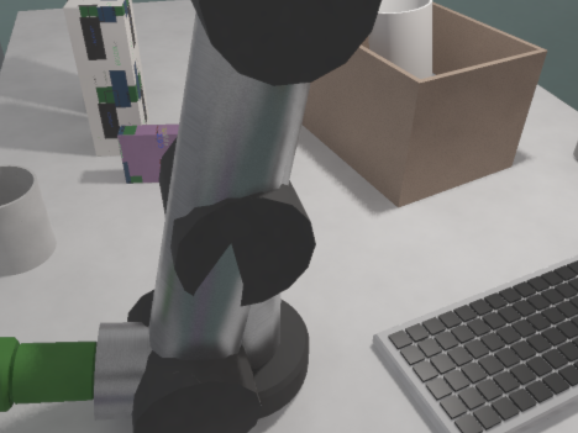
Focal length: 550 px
What is the depth value of the mug located at (x=405, y=32)? I need it in cm. A rough figure will do. Answer in a sentence. -> The mug located at (x=405, y=32) sits about 67 cm away.
Find the distance between the spot at pixel (x=267, y=297) and the camera. I need it in cm. A rough figure will do. Answer in a sentence. -> The spot at pixel (x=267, y=297) sits about 39 cm away.
What's the 3D distance the mug located at (x=405, y=32) to the box located at (x=108, y=63)? I need it in cm. A rough figure will do. Tell me briefly. -> Best guess: 37 cm.
Farther one, the box located at (x=108, y=63) or the spot at pixel (x=289, y=146)? Tell me briefly. -> Farther: the box located at (x=108, y=63)
Am I right that the spot at pixel (x=177, y=65) is closer to the camera than the spot at pixel (x=408, y=333), or not? -> No
If you measured from the camera, would the spot at pixel (x=410, y=278) or the spot at pixel (x=131, y=339) be closer? Answer in a sentence. -> The nearer one is the spot at pixel (x=131, y=339).
How long would a straight line from the spot at pixel (x=408, y=333) to the spot at pixel (x=410, y=278) be? I need it in cm. A rough figure will do. Tell me briefly. -> approx 9 cm
How far does the spot at pixel (x=441, y=413) lie from the point of view of this shot? I need it in cm. A rough figure will do. Answer in a sentence. -> The depth is 46 cm.
